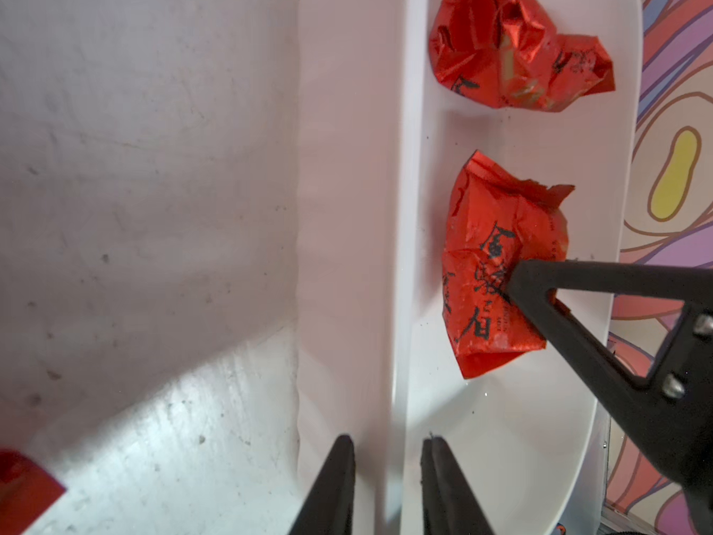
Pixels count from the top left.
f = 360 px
> If the gripper were to line up with the crinkled red foil tea bag @ [501, 57], would it shift left or right?
right
> how far till the fingertips are even with the crinkled red foil tea bag @ [501, 57]
(in cm)
approx. 10 cm
